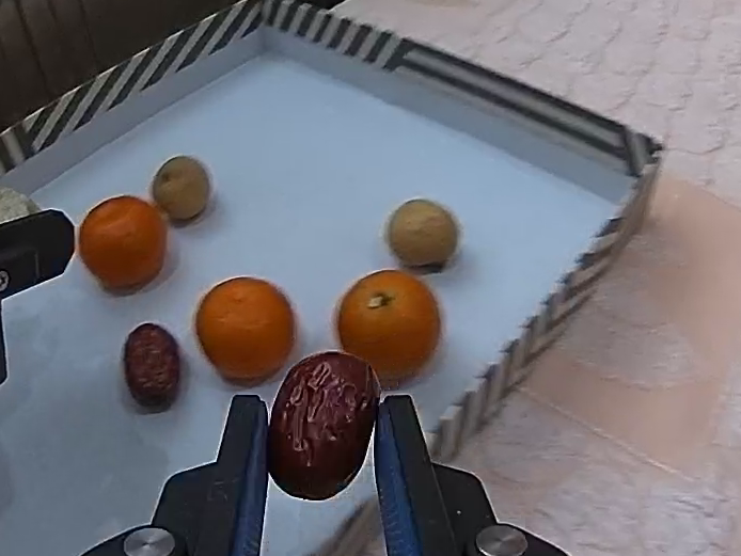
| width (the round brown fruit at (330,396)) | 1.8 centimeters. |
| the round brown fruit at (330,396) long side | 2.7 centimeters. |
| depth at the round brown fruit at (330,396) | 11.3 centimeters. |
